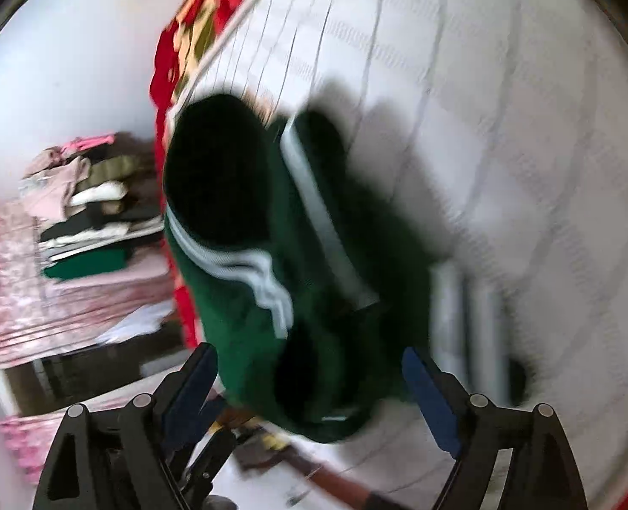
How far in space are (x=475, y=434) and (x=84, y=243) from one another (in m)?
1.771

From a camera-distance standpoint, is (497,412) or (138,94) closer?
(497,412)

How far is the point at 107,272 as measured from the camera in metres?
1.227

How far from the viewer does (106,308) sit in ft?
4.344

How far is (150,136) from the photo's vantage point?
4.668 feet

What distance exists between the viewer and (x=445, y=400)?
0.064 m

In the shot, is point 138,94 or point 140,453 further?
point 138,94

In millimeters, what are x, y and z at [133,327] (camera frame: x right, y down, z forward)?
(-1211, 464, 1420)

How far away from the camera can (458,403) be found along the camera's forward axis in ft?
0.200

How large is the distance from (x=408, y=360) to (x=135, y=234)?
1.661 m

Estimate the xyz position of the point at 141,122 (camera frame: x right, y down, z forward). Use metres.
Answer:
(-1.065, -0.857, 1.241)

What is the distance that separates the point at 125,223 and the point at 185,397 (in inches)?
64.42

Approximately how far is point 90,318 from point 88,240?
541mm

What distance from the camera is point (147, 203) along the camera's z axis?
1.370 meters

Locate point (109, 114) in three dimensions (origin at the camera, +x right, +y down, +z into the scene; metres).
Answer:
(-1.155, -0.839, 1.004)

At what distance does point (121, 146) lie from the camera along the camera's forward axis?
1361 millimetres

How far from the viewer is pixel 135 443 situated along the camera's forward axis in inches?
1.61

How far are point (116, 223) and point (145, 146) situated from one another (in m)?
0.680

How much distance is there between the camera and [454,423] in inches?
2.16

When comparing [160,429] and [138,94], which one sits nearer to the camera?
[160,429]

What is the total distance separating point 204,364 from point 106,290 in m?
1.794
